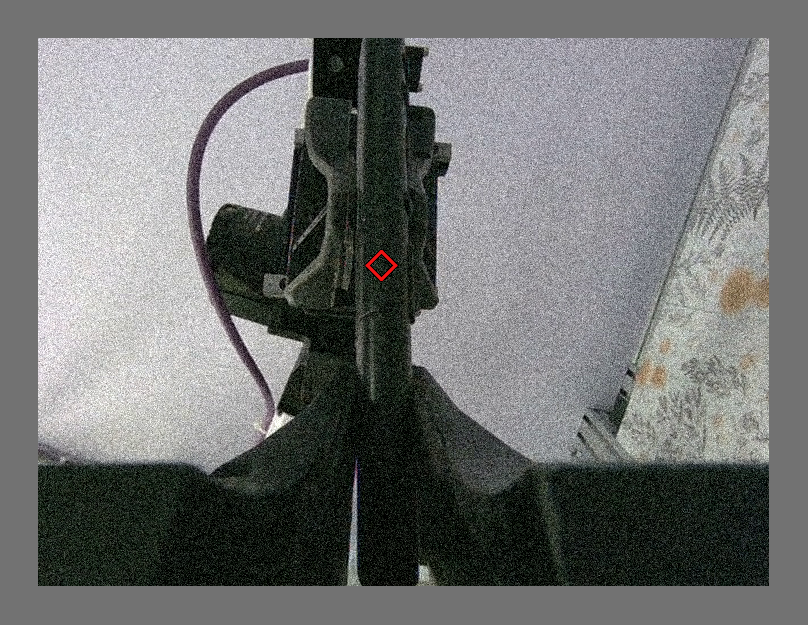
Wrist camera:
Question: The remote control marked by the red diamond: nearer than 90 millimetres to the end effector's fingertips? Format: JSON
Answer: {"value": true}

